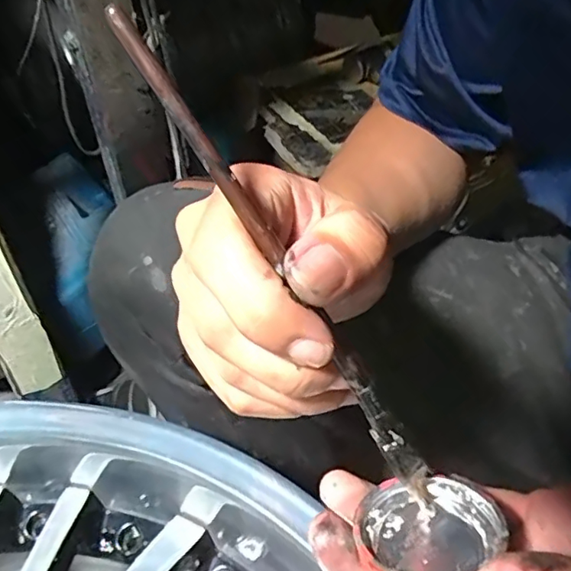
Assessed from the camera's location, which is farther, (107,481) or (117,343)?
(117,343)

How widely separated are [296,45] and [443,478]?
54.32 inches

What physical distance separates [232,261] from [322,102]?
29.94 inches

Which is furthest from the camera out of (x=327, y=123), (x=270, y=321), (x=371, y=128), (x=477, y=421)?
(x=327, y=123)

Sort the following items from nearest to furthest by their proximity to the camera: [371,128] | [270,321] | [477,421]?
[270,321]
[477,421]
[371,128]

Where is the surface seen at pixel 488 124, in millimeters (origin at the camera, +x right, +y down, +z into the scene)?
(140, -111, 377)

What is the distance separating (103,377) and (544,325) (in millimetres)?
677

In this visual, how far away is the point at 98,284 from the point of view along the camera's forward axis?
349mm

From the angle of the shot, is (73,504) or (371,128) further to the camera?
(371,128)

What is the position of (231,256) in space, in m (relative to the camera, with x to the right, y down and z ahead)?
(-0.015, -0.008, 0.153)

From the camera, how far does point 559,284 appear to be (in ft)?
1.312

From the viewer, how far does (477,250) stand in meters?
0.399

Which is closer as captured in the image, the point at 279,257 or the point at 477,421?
the point at 279,257

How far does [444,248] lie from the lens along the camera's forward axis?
1.275 feet

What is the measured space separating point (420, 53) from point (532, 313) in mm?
188

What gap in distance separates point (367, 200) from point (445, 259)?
0.364 feet

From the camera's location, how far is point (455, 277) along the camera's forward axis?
36.8cm

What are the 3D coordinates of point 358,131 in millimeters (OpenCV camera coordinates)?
(54, -113, 402)

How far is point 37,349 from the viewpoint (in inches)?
20.49

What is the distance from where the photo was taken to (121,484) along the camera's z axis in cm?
33.6

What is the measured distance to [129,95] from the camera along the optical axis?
476mm

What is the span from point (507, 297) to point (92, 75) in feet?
1.210

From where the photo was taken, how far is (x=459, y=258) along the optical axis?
383 mm
